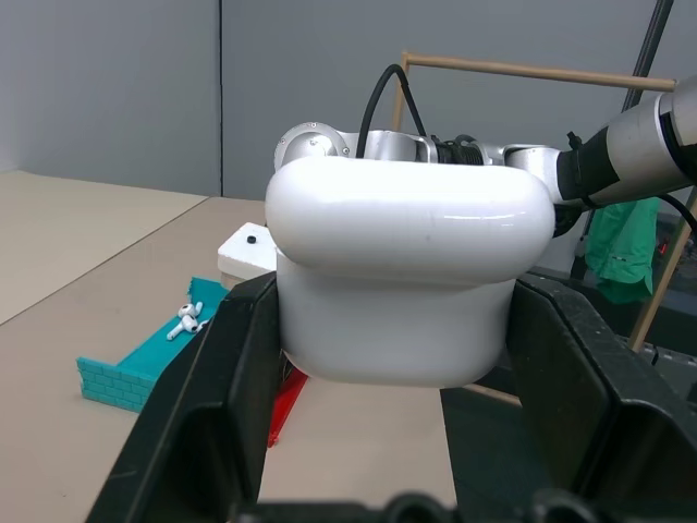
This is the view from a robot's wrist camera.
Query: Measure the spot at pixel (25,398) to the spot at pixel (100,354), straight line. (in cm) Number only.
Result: 6
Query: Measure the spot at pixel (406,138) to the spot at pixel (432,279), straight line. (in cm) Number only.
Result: 29
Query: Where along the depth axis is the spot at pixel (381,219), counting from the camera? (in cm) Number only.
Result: 7
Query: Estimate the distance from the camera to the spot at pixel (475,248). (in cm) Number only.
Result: 7
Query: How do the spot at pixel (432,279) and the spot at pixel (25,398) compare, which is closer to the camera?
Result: spot at pixel (432,279)
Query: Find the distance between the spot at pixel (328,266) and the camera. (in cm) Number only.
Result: 8
